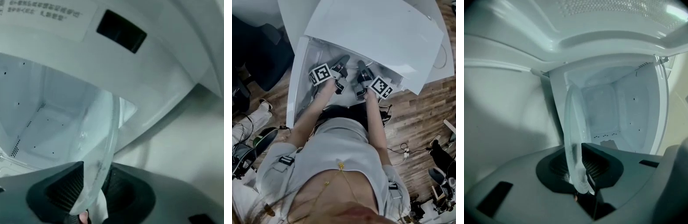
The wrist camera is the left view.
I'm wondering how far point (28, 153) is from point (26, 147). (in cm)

2.2 centimeters.

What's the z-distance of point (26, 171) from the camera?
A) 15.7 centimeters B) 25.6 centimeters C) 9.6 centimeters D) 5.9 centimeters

A)

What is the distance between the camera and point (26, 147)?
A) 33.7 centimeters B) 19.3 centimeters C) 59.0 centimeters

B)

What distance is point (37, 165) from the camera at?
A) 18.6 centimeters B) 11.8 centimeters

A)

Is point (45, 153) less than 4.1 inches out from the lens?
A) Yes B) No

B)

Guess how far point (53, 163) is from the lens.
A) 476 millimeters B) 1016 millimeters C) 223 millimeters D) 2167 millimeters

C)

